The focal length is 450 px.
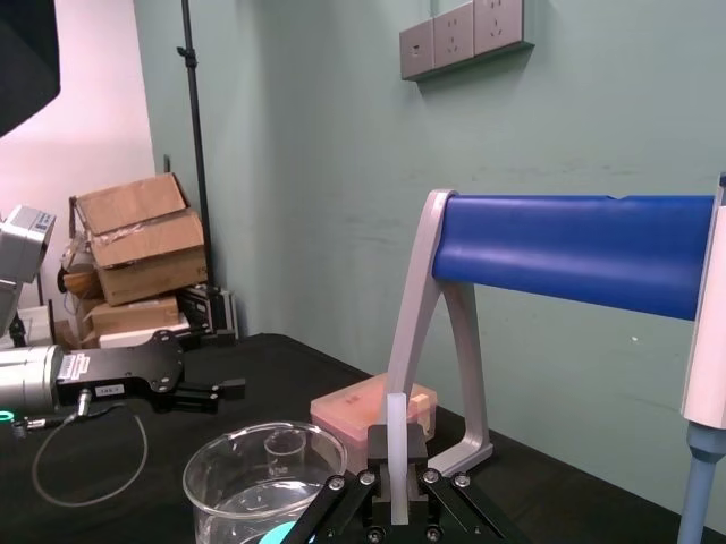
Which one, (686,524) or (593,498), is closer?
(686,524)

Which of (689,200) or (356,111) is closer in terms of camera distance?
(689,200)

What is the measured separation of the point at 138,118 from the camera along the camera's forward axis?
7.659ft

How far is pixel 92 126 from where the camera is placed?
223.1 centimetres

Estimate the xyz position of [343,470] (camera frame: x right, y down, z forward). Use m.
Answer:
(-0.015, 0.115, 0.266)

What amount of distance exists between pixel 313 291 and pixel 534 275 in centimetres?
103.5

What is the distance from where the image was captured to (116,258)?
1598mm

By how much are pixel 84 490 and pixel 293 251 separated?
972 mm

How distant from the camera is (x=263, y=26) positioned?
1.281 metres

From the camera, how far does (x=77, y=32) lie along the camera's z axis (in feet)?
7.019

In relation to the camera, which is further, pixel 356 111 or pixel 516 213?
pixel 356 111

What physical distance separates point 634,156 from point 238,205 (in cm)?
131.4

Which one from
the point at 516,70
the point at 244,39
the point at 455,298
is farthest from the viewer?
the point at 244,39

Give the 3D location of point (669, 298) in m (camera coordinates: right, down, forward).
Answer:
(0.166, 0.011, 0.243)

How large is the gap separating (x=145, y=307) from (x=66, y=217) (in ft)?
3.308

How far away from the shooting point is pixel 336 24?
1026 millimetres

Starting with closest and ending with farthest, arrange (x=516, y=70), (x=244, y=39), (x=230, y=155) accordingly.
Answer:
(x=516, y=70) → (x=244, y=39) → (x=230, y=155)

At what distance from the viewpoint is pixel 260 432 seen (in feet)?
1.003

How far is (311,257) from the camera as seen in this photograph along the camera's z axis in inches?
50.42

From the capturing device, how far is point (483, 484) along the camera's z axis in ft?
1.378

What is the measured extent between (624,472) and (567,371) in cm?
16.5

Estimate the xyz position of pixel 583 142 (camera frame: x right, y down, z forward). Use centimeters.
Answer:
(31.3, -19.9, 64.3)

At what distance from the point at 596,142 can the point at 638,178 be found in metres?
0.079
